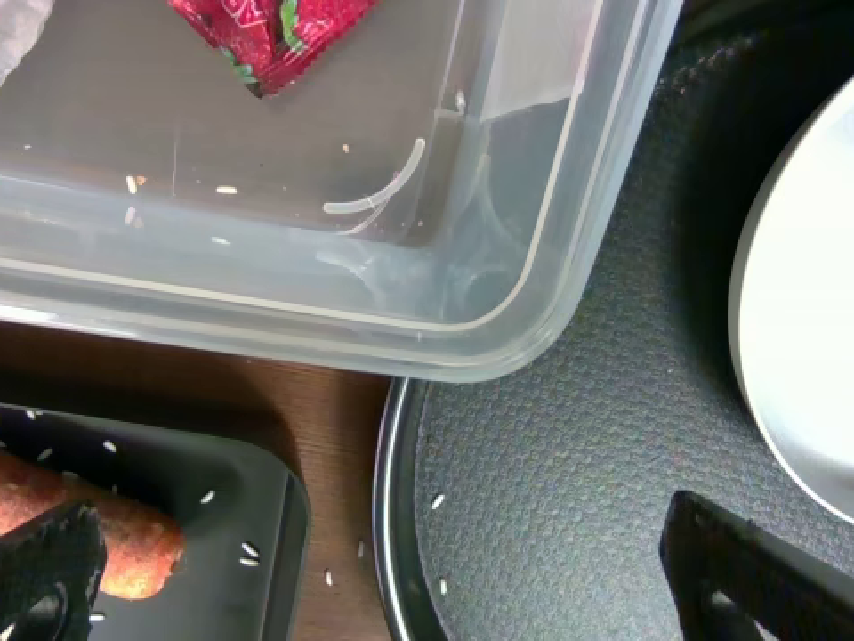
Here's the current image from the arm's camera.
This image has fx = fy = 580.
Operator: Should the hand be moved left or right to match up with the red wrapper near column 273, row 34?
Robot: Looks like left.
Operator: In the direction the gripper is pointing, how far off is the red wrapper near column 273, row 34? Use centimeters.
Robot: Close to 11.4 centimeters.
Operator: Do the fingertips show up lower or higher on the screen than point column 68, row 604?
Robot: In the picture, the fingertips appear higher than point column 68, row 604.
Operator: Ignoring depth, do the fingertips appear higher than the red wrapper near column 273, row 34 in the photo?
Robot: No.
